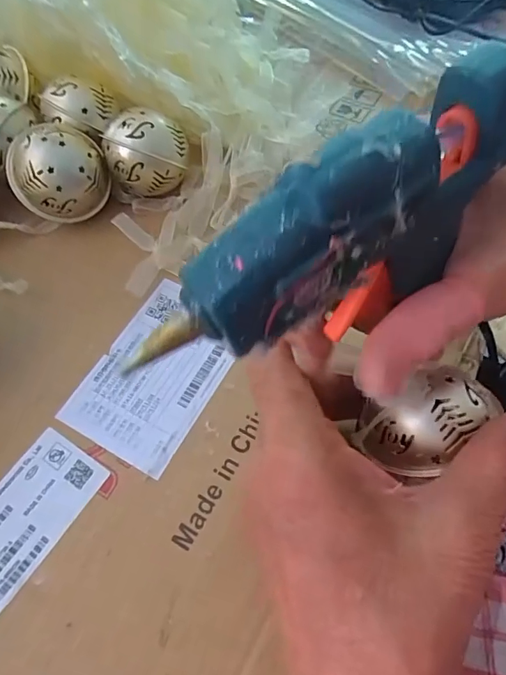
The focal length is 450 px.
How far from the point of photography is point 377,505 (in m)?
0.147

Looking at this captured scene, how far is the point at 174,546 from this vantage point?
214mm

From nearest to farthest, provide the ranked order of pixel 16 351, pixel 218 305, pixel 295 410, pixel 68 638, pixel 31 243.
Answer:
pixel 218 305 < pixel 295 410 < pixel 68 638 < pixel 16 351 < pixel 31 243

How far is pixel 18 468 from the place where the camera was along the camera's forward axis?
0.234 m

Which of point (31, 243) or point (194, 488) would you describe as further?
point (31, 243)

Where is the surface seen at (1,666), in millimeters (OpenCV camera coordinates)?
(-107, 139, 192)

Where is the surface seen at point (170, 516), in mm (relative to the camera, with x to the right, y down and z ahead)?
(-40, 87, 221)

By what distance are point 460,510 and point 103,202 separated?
0.901ft

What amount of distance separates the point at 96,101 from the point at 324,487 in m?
0.288

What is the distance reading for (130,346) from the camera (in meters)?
0.266

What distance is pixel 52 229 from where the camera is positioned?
30.5 cm

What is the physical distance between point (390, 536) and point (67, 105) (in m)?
0.308

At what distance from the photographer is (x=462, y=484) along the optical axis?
157 mm

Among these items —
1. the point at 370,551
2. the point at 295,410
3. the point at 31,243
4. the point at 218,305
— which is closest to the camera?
the point at 218,305

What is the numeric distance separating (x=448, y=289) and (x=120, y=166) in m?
0.218

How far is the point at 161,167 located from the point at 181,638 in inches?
10.02

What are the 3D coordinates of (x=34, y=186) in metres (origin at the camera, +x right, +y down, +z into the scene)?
(-0.134, -0.092, 0.277)

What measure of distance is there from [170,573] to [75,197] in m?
0.223

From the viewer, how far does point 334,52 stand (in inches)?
15.21

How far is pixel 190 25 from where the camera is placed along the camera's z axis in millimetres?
290

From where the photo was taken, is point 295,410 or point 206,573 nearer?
point 295,410

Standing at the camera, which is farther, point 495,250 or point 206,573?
point 206,573

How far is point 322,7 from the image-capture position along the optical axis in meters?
0.401
